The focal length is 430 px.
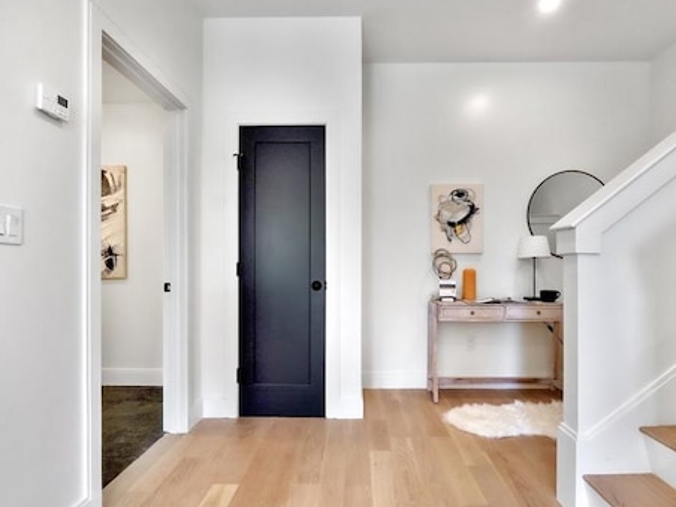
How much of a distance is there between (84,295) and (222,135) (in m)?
1.72

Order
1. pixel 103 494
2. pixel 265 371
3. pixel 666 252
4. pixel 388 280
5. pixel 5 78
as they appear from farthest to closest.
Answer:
1. pixel 388 280
2. pixel 265 371
3. pixel 103 494
4. pixel 666 252
5. pixel 5 78

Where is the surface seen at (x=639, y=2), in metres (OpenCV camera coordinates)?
(2.12, -1.77, 2.93)

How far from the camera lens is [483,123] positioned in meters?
3.86

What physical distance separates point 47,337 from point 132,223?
2820 mm

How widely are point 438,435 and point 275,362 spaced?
1228 millimetres

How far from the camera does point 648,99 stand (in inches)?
151

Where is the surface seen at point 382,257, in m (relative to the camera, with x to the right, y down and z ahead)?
(0.41, 0.04, 3.87)

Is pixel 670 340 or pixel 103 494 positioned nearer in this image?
pixel 670 340

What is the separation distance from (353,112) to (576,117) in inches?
87.2

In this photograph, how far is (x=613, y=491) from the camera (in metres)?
1.64

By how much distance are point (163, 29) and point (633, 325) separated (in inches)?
115

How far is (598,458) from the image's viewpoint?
5.79 feet

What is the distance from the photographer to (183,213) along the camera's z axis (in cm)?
289

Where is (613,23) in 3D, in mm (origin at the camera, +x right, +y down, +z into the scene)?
(2117, -1764, 3199)

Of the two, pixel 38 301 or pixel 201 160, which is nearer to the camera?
pixel 38 301

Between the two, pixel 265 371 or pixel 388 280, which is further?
pixel 388 280

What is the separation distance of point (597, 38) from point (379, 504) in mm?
3785

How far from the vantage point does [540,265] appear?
3.79 metres

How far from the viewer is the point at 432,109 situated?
12.7 ft

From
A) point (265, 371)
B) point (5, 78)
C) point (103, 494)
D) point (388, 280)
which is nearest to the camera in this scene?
point (5, 78)

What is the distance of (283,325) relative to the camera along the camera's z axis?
312 cm

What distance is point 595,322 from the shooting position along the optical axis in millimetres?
1765
